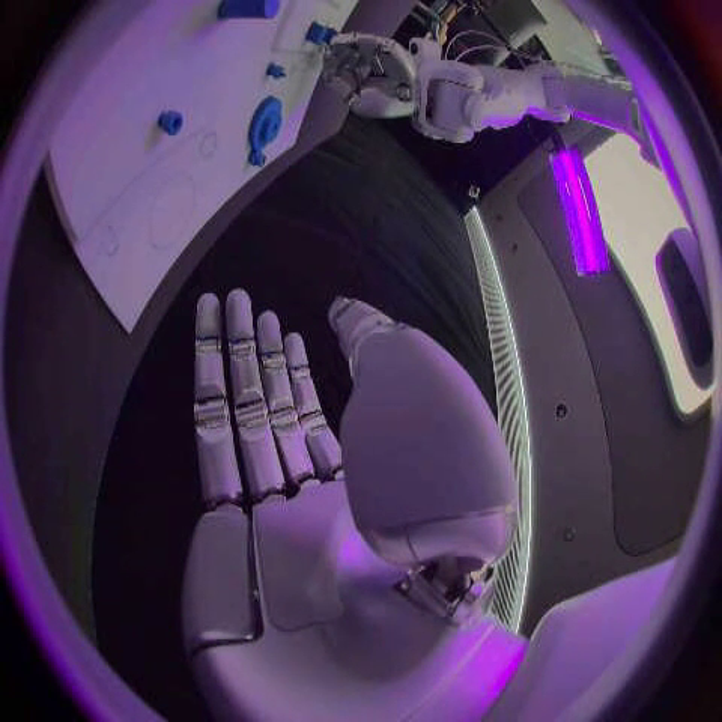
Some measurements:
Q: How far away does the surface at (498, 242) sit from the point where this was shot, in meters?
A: I'd estimate 2.010 meters.
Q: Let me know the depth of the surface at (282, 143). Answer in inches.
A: About 10.4 inches.
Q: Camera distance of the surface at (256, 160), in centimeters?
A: Depth: 20.7 centimeters.
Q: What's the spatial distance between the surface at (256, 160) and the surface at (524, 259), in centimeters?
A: About 251.2 centimeters.
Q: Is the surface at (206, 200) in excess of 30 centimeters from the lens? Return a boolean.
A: False
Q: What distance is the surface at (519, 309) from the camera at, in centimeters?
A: Estimated at 161.9 centimeters.
